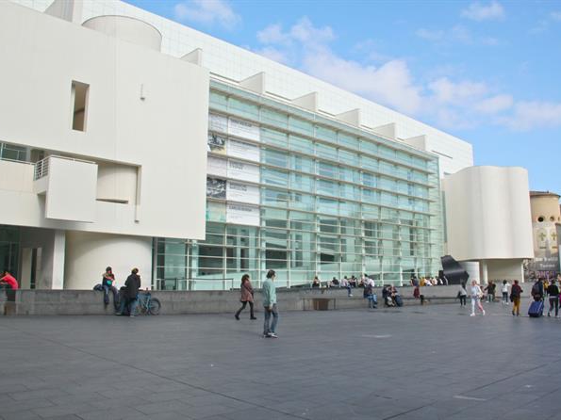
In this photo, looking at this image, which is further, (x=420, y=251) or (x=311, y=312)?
(x=420, y=251)

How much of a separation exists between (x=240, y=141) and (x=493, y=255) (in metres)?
35.3

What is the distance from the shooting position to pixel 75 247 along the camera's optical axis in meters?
27.2

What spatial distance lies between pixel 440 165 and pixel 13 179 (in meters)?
52.4

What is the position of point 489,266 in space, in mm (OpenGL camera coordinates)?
(25687, -6880, -62990)

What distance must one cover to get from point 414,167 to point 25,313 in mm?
44137

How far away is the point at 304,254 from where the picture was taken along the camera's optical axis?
41483 millimetres

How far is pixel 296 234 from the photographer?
41.0 metres

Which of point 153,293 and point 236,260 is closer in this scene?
point 153,293

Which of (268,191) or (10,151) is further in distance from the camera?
(268,191)

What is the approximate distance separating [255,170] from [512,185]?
35756mm

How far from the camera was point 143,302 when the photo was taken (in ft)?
63.2

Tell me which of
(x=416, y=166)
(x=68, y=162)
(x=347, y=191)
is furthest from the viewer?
(x=416, y=166)

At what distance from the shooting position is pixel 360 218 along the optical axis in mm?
46647

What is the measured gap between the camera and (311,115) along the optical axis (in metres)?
43.0

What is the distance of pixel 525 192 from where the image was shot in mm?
60053

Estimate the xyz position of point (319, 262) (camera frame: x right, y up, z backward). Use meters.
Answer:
(3.20, -4.31, -42.50)

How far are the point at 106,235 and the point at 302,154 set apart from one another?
1921 cm

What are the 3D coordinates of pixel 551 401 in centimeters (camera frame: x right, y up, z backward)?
(301, -213, -570)

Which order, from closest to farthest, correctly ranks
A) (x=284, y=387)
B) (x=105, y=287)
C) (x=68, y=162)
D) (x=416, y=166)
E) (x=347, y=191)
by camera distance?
(x=284, y=387), (x=105, y=287), (x=68, y=162), (x=347, y=191), (x=416, y=166)

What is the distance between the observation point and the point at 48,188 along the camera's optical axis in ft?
77.6

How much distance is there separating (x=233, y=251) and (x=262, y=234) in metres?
3.11

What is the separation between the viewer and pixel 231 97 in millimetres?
36944
